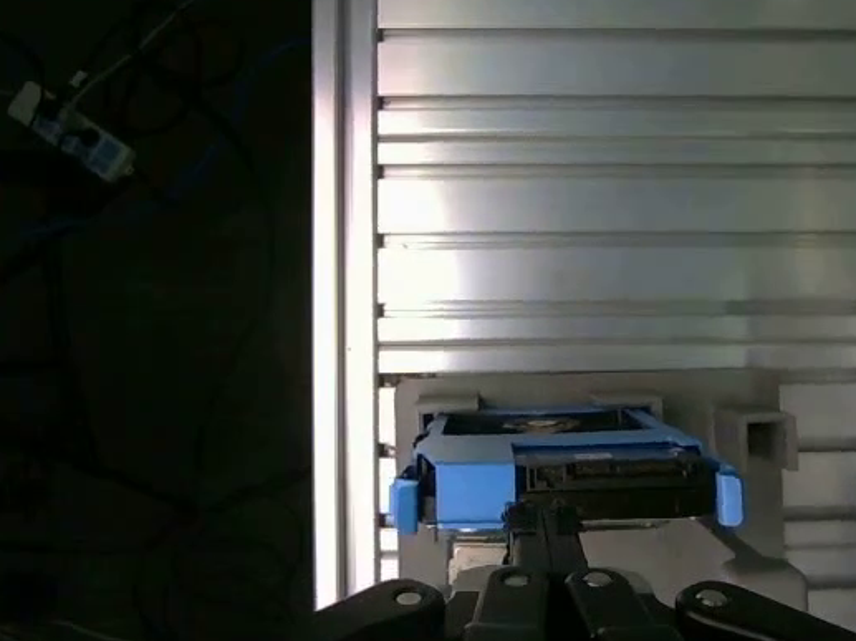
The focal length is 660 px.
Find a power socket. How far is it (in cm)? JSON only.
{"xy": [72, 131], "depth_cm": 117.1}
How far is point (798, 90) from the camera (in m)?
0.381
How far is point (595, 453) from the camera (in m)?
0.233
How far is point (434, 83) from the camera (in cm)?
37.8
